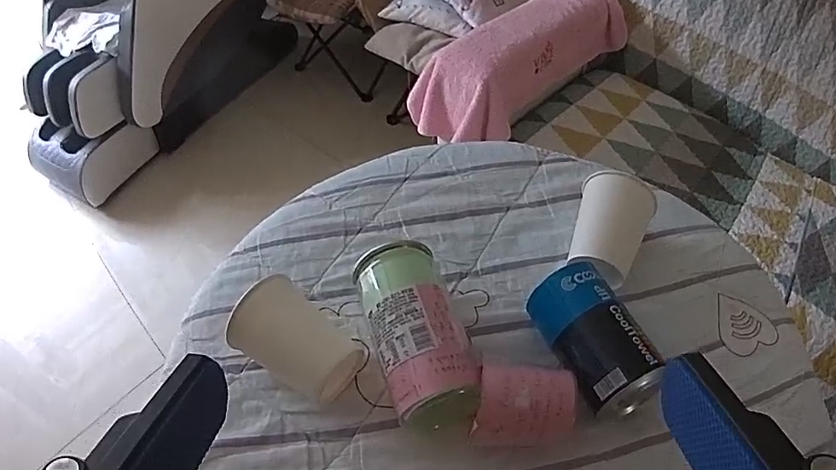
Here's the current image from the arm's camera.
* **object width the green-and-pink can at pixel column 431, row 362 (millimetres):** 61
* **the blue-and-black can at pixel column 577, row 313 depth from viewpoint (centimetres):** 36.1
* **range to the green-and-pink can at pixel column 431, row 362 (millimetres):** 329
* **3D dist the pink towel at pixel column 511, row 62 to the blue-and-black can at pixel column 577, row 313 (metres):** 0.738
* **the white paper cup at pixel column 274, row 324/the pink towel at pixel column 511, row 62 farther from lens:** pink towel
